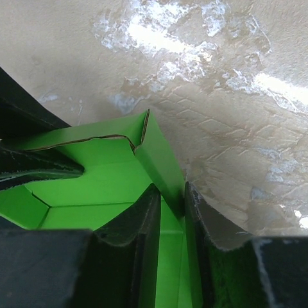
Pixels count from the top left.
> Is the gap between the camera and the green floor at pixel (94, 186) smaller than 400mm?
Yes.
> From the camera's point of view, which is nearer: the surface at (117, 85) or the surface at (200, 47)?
The surface at (200, 47).
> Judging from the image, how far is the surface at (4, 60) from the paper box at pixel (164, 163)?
183mm.
